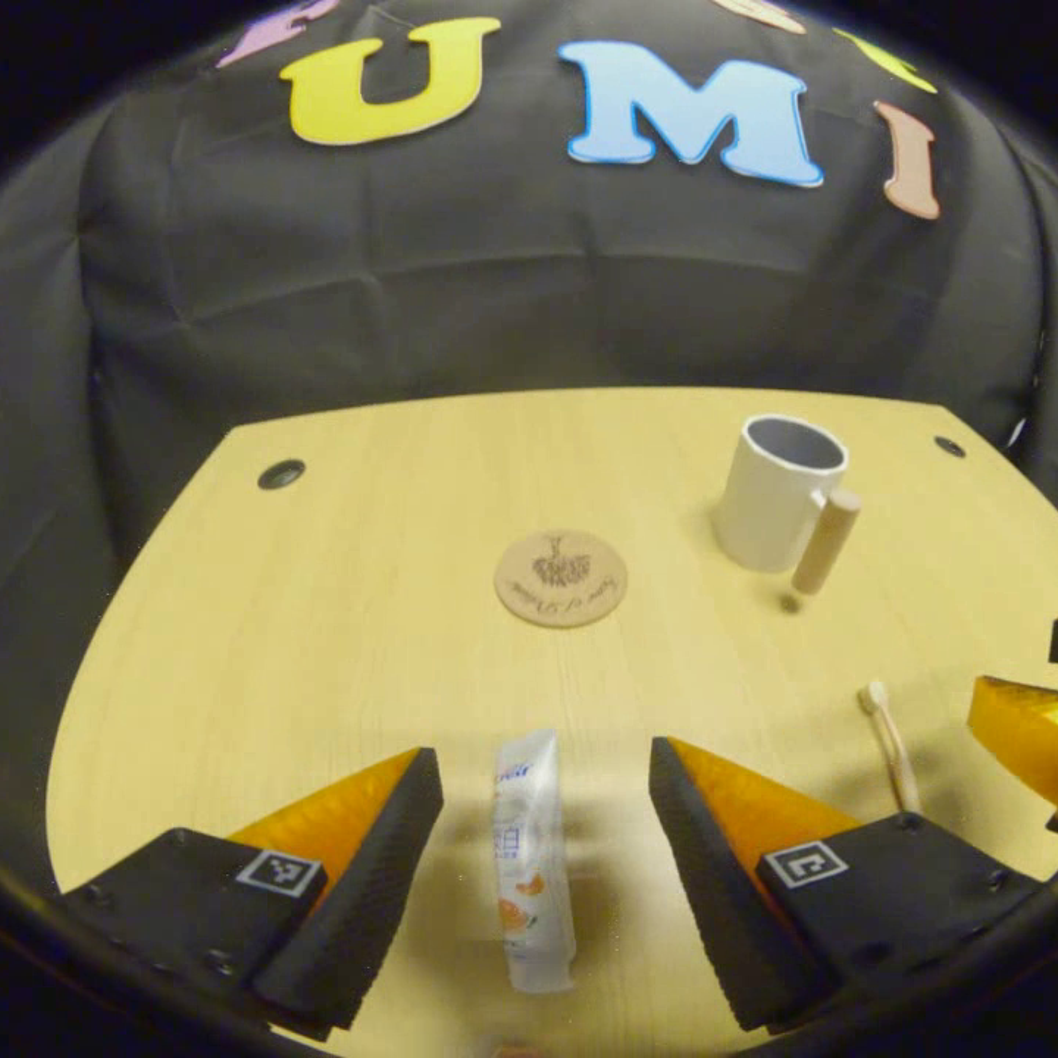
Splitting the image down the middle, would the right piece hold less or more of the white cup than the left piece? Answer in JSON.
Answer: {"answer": "more"}
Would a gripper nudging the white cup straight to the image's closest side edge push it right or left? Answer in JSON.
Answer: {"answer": "right"}
